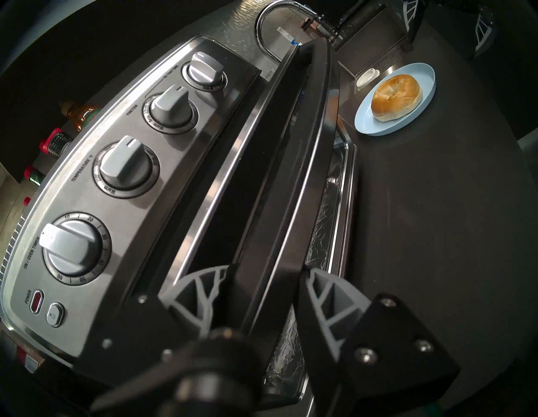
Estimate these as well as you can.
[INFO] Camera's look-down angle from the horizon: 22°
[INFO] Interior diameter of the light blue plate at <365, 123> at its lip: 17cm
